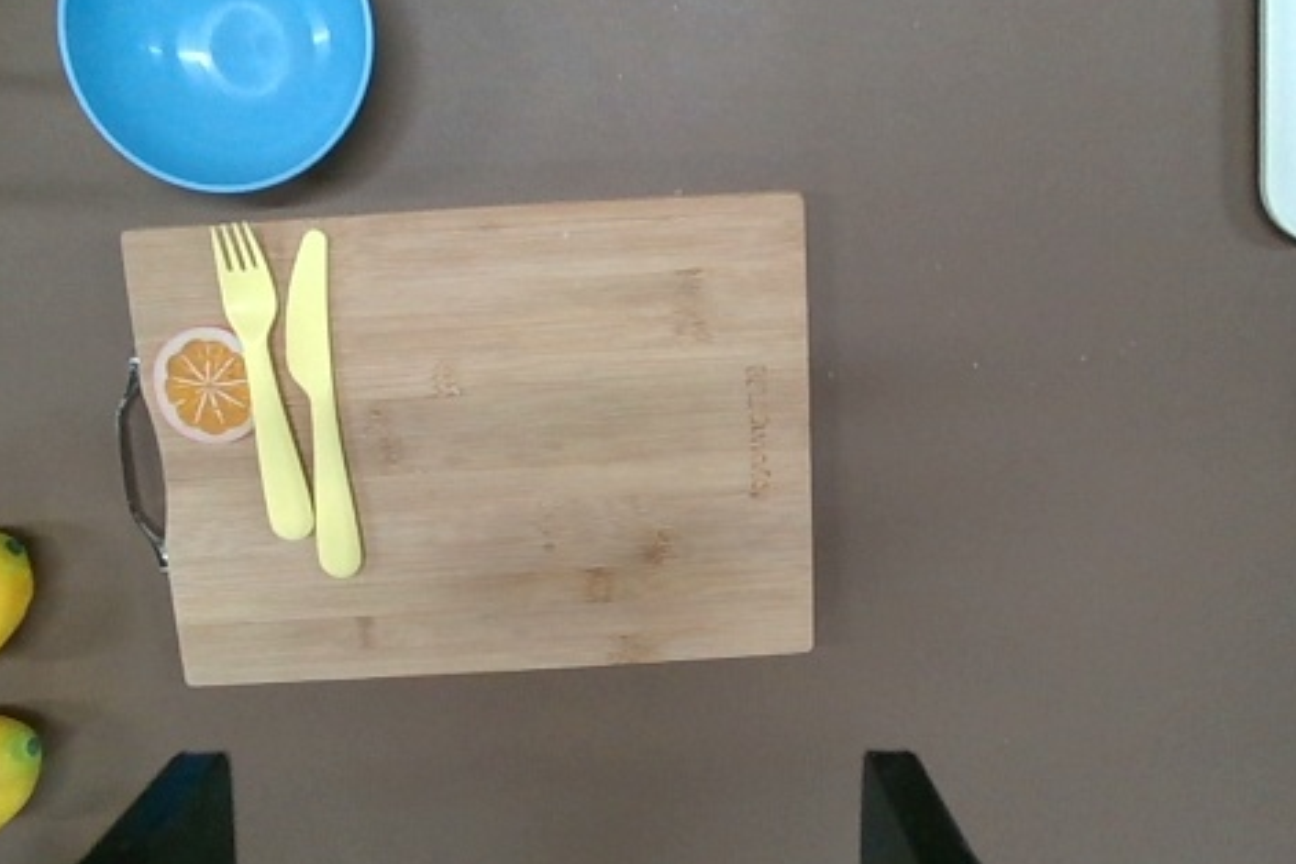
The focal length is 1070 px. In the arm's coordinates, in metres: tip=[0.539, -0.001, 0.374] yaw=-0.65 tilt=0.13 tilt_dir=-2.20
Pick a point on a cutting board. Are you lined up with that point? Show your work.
Cutting board: pixel (573, 381)
Spot straight below the gripper: (593, 336)
Error right in the image ≈ -0.009 m
Error up in the image ≈ -0.022 m
Image right, in the arm's axes = (cos(yaw), sin(yaw)) = (cos(-0.65), sin(-0.65)) = (0.796, -0.605)
Image up, in the arm's axes = (-sin(yaw), cos(yaw)) = (0.605, 0.796)
Move = error right × image right + error up × image up = -0.009 × (0.796, -0.605) + (-0.022) × (0.605, 0.796) = (-0.020, -0.012) m
New position = tip + move = (0.539, -0.001) + (-0.020, -0.012) = (0.519, -0.013) m
Distance to move = √((-0.020)² + (-0.012)²) = 0.023 m
Lined up (within 0.02 m)? 0.023 ≥ 0.02, so no
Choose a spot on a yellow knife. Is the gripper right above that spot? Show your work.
Yellow knife: pixel (306, 312)
Spot straight below the gripper: (593, 336)
Error right in the image ≈ -0.137 m
Error up in the image ≈ 0.015 m
Image right, in the arm's axes = (cos(yaw), sin(yaw)) = (cos(-0.65), sin(-0.65)) = (0.796, -0.605)
Image up, in the arm's axes = (-sin(yaw), cos(yaw)) = (0.605, 0.796)
Move = error right × image right + error up × image up = -0.137 × (0.796, -0.605) + 0.015 × (0.605, 0.796) = (-0.100, 0.095) m
New position = tip + move = (0.539, -0.001) + (-0.100, 0.095) = (0.439, 0.094) m
Distance to move = √((-0.100)² + 0.095²) = 0.138 m
Lined up (within 0.02 m)? 0.138 ≥ 0.02, so no
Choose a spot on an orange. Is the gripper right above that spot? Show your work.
Orange: pixel (202, 375)
Spot straight below the gripper: (593, 336)
Error right in the image ≈ -0.190 m
Error up in the image ≈ -0.014 m
Image right, in the arm's axes = (cos(yaw), sin(yaw)) = (cos(-0.65), sin(-0.65)) = (0.796, -0.605)
Image up, in the arm's axes = (-sin(yaw), cos(yaw)) = (0.605, 0.796)
Move = error right × image right + error up × image up = -0.190 × (0.796, -0.605) + (-0.014) × (0.605, 0.796) = (-0.160, 0.104) m
New position = tip + move = (0.539, -0.001) + (-0.160, 0.104) = (0.379, 0.103) m
Distance to move = √((-0.160)² + 0.104²) = 0.191 m
Lined up (within 0.02 m)? 0.191 ≥ 0.02, so no
